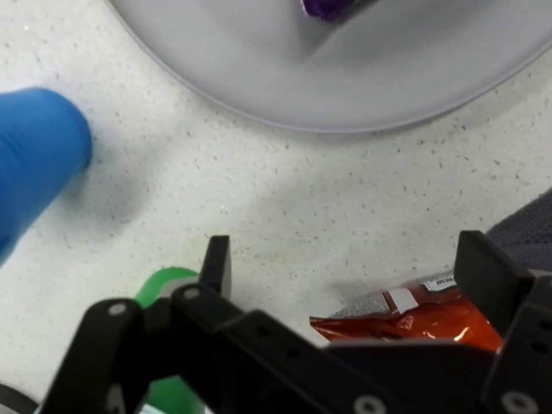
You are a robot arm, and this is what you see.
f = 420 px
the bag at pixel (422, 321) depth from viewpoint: 24.6 centimetres.
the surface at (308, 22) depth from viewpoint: 21.4 centimetres.
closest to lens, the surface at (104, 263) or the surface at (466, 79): The surface at (466, 79).
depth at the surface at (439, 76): 21.8 centimetres.
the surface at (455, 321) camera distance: 24.4 centimetres.
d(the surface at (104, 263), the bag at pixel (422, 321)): 22.6 centimetres.
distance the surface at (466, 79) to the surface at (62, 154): 21.7 centimetres.
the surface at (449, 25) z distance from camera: 20.9 centimetres.
